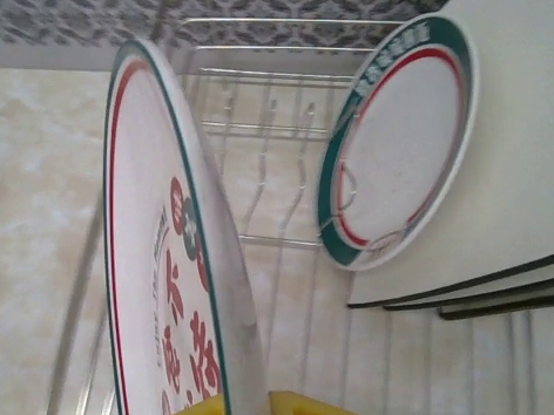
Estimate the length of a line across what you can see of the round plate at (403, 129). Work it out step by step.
Real size ≈ 17.0 cm
Opposite edges: (344, 267), (450, 20)
Apparent size = √((450 − 344)² + (267 − 20)²) = 269 px
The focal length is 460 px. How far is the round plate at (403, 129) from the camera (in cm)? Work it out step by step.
Depth = focal length × real size / apparent size = 460 × 17.0 / 269 = 29.1 cm
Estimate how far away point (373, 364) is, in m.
0.365
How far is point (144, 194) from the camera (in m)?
0.167
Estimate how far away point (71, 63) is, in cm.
49.6
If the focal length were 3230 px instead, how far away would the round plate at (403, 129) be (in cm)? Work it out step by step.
Depth = focal length × real size / apparent size = 3230 × 17.0 / 269 = 204.1 cm
